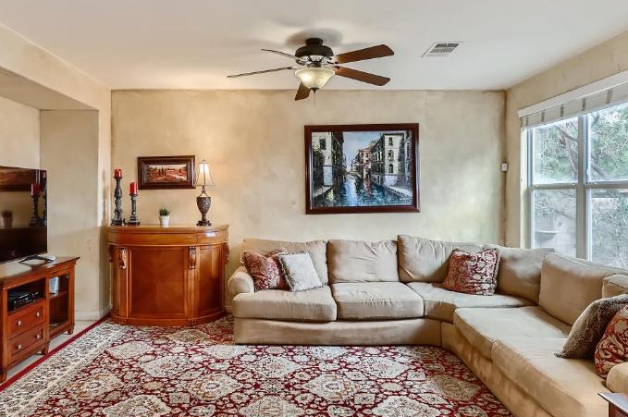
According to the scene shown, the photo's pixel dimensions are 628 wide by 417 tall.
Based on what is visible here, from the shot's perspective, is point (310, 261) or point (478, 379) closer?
point (478, 379)

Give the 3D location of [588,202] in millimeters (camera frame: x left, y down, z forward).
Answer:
(-2430, -66, 3923)

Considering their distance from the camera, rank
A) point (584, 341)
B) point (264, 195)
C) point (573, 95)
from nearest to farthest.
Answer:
point (584, 341) < point (573, 95) < point (264, 195)

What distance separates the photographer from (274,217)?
5014 mm

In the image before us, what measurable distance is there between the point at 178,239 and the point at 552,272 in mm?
3469

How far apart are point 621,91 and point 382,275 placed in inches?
102

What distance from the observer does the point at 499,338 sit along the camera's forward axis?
2.94 m

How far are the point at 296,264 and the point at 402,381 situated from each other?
5.03 ft

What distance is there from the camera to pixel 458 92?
511cm

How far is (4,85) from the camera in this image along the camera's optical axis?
3404 mm

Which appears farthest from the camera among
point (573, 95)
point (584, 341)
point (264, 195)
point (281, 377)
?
point (264, 195)

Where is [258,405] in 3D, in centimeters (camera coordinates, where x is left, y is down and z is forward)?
(37, 128, 278)

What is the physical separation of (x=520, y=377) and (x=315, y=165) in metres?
3.10

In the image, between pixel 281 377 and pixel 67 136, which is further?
pixel 67 136

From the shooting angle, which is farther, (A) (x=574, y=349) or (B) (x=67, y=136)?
(B) (x=67, y=136)

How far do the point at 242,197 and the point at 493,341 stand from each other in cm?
306

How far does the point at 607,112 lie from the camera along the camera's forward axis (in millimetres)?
3688

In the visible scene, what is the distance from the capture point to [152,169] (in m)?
4.87

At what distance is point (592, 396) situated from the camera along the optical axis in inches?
83.8

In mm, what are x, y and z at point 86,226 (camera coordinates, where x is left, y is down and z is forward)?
(2504, 189, 4495)

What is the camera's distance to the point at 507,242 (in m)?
5.16

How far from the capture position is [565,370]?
2.40 meters

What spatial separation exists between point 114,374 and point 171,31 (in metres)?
2.64
